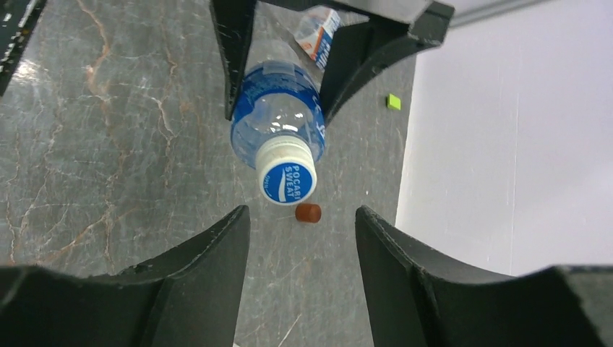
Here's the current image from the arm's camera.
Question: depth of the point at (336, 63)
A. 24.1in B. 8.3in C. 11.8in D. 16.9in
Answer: B

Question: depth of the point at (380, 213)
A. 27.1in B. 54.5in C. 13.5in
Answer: A

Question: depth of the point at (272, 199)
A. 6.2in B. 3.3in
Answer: A

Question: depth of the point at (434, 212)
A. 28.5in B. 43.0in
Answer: A

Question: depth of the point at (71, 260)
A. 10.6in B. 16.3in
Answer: A

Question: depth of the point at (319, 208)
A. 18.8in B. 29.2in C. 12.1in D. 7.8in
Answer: A

